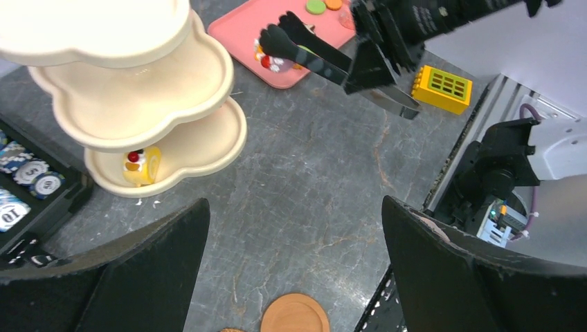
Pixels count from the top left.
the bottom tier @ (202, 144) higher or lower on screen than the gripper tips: higher
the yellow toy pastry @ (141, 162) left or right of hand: left
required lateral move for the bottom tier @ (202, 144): left
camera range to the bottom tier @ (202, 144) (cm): 48.4
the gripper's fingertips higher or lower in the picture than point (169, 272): higher
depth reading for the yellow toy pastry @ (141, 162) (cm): 41.2
